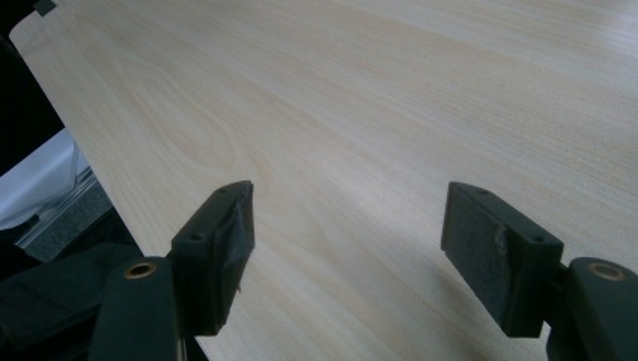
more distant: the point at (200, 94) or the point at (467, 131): point at (200, 94)
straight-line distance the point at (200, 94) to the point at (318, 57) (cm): 8.3
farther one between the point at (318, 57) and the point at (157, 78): point at (157, 78)
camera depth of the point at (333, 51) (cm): 20.1
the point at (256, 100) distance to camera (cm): 20.2
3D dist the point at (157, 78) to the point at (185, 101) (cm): 4.4
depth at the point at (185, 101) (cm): 22.1
